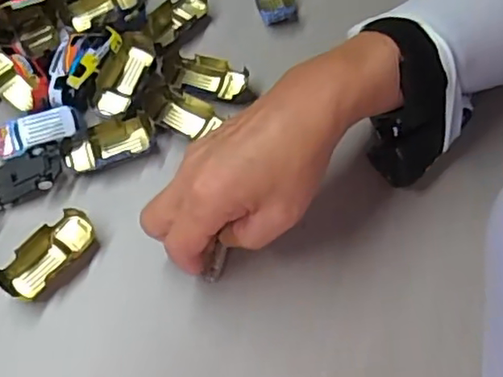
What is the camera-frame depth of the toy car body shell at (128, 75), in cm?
44.1
